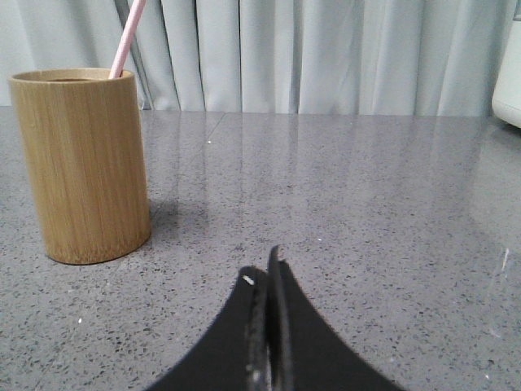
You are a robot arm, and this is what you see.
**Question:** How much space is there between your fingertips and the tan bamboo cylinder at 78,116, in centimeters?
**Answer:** approx 19.6 centimeters

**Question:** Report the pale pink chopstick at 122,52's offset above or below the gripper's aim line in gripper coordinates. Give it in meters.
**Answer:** It's 0.058 meters up in the gripper's frame.

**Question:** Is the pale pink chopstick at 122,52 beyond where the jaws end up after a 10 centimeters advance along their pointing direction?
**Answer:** Yes

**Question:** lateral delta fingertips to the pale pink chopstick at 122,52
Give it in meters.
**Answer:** Around 0.107 meters to the left.

